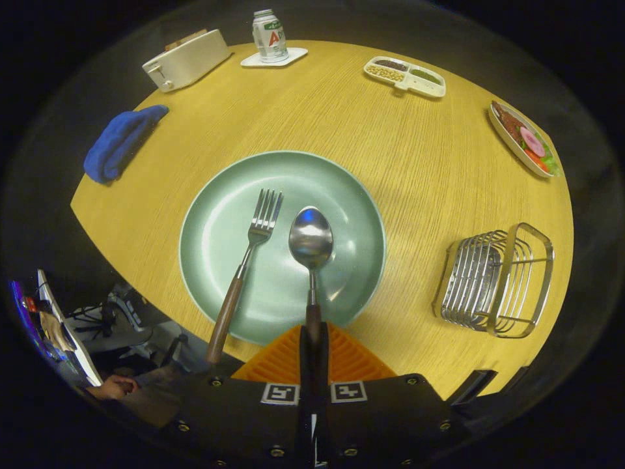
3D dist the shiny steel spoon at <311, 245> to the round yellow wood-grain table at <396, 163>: 0.159m
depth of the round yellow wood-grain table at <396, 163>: 0.237m
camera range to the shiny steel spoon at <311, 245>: 0.194m
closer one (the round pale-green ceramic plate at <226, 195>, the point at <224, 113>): the round pale-green ceramic plate at <226, 195>
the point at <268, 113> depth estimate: 0.270m
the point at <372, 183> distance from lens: 0.233m
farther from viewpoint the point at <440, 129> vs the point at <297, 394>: the point at <440, 129>
